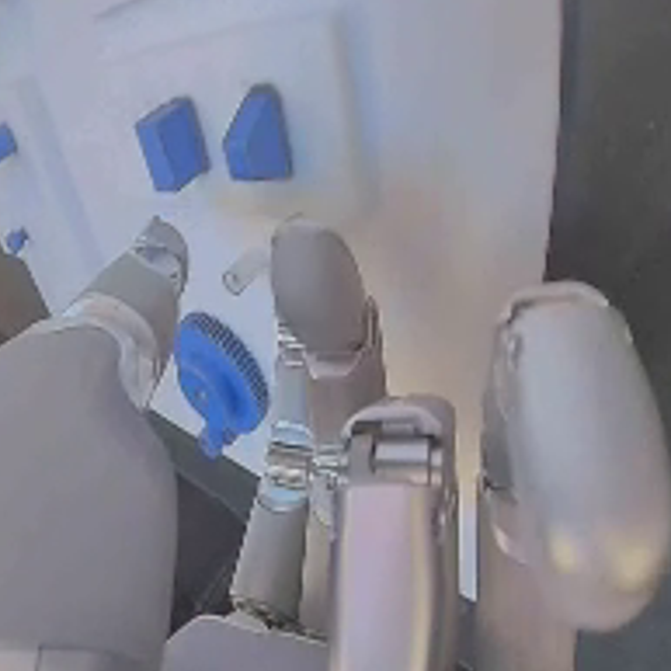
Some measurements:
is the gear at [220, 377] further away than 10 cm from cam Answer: yes
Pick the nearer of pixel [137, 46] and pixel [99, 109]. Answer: pixel [137, 46]
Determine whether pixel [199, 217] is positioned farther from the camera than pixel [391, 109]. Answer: yes
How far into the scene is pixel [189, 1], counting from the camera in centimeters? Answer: 12.8
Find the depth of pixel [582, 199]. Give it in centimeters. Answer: 11.0
